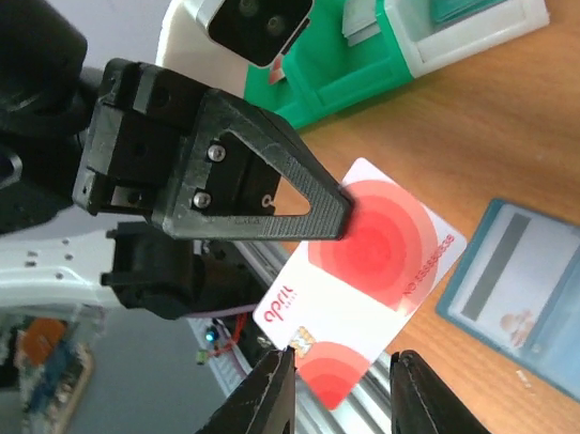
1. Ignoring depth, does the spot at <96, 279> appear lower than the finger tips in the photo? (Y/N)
N
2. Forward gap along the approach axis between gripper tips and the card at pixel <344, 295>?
~6.2 cm
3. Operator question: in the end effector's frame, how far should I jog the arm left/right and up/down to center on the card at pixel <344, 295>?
right by 0.1 cm, down by 2.3 cm
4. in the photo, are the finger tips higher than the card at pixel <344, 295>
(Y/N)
N
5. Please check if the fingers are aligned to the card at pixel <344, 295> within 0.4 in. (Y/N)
N
